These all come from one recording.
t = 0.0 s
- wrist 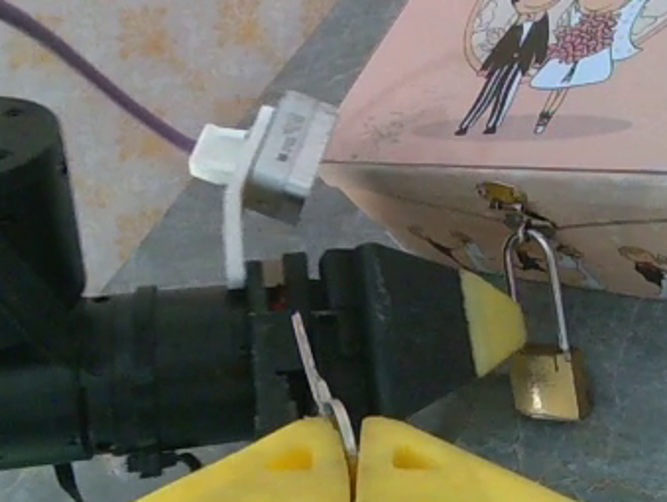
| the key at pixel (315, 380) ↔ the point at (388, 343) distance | 26 mm |
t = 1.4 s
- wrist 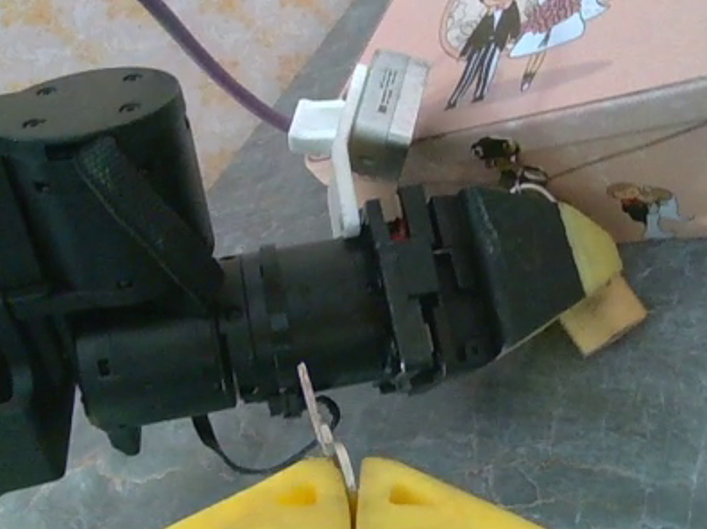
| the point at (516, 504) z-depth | 273 mm |
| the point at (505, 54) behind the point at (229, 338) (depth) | 66 mm |
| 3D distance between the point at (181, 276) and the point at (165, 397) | 45 mm |
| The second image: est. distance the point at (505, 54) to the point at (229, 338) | 171 mm |
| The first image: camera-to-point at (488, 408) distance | 330 mm |
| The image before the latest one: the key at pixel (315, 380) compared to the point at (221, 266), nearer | the key at pixel (315, 380) |
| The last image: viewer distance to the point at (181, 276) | 217 mm |
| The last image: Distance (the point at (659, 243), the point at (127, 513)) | 347 mm |
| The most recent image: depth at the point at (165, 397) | 234 mm |
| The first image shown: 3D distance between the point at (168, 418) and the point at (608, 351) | 171 mm |
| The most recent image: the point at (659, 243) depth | 298 mm |
